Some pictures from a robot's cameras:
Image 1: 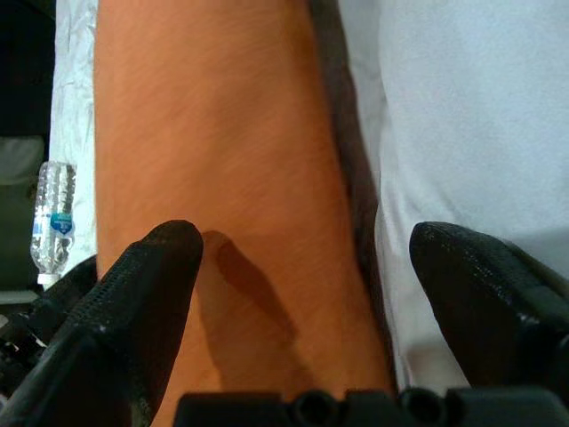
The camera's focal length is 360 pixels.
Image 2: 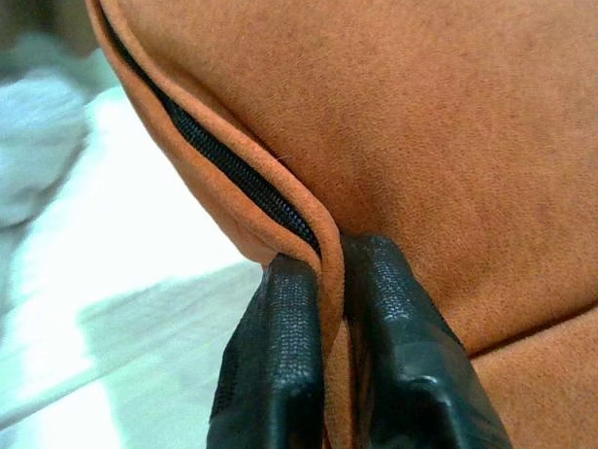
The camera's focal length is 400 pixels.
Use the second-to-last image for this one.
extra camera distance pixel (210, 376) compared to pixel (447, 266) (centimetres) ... 2
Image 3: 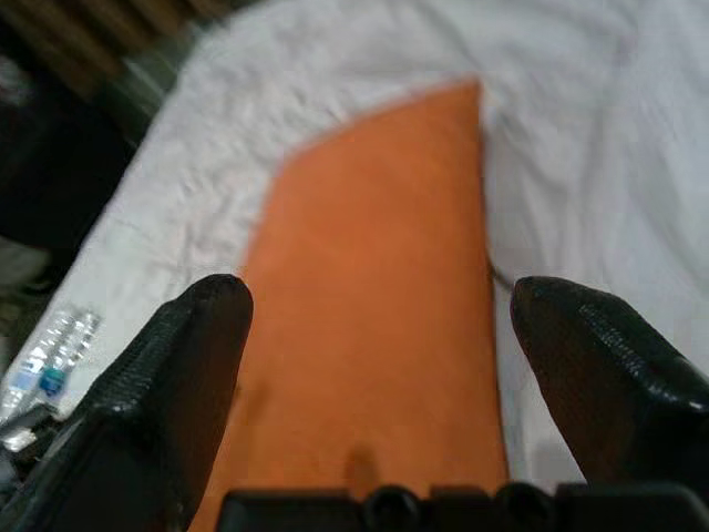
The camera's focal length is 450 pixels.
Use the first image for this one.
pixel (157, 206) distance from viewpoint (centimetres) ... 13
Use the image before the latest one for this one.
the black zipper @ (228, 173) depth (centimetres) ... 9
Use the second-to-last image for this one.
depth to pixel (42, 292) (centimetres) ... 43
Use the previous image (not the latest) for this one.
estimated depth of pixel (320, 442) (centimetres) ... 6
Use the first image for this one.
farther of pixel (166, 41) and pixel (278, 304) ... pixel (166, 41)
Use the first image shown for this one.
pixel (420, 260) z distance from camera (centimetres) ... 10
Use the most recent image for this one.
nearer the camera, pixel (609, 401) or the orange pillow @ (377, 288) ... pixel (609, 401)
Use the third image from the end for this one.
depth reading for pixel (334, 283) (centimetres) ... 11
